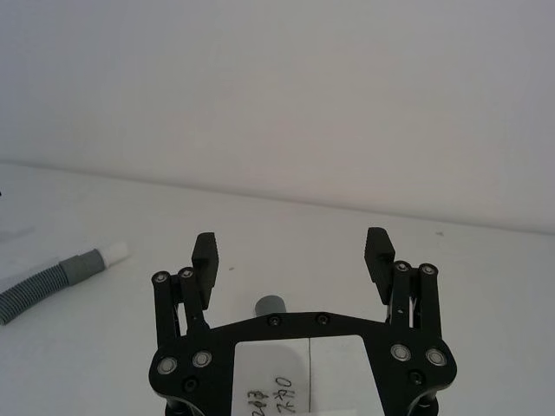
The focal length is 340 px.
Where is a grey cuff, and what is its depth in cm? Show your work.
Position in the image: (270, 305)
Opposite edges: (255, 307), (283, 302)
Size in the image = √((283 - 255)² + (307 - 302)²) = 28 px
Physical size ≈ 2.5 cm
Distance from the camera = focal length × physical size / size in the image = 340 × 2.5 / 28 = 30.4 cm
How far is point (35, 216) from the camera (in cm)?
43.0
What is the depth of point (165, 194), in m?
0.49
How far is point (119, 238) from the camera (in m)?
0.40
